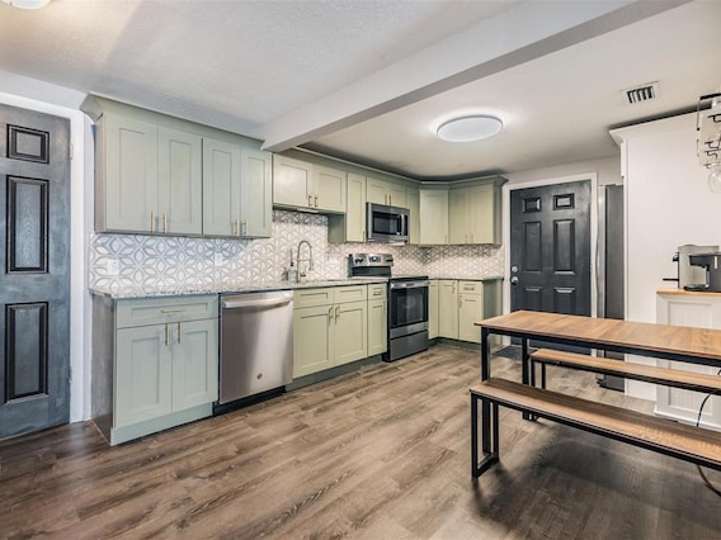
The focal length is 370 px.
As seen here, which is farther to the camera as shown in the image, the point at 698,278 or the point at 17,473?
the point at 698,278

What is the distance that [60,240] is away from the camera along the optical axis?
267cm

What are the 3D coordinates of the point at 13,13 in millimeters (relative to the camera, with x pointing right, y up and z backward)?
(-1696, 1256, -1852)

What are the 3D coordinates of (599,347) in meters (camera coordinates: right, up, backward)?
(1.11, -0.36, -1.70)

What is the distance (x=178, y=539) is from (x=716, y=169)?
3.04 meters

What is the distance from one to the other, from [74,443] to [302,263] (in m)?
2.36

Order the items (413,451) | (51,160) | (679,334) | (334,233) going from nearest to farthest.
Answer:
(679,334)
(413,451)
(51,160)
(334,233)

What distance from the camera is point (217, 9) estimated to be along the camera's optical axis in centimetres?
181

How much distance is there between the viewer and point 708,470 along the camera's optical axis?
1.99m

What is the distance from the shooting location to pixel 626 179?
311 centimetres

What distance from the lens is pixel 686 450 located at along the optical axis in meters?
1.36

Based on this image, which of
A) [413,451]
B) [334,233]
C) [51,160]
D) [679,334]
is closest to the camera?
[679,334]

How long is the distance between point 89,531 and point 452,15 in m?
2.88

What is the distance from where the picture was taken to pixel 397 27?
75.2 inches

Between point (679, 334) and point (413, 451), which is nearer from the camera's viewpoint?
point (679, 334)

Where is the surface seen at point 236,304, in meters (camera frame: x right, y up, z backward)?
(-0.93, -0.26, -2.82)

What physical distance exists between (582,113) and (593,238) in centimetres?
180

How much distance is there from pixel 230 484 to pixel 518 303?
4118 mm

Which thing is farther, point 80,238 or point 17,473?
point 80,238

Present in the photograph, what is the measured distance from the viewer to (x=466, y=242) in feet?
16.6

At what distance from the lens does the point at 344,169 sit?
4.14m

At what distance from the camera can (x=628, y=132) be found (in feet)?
10.2

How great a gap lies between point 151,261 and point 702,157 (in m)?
3.64
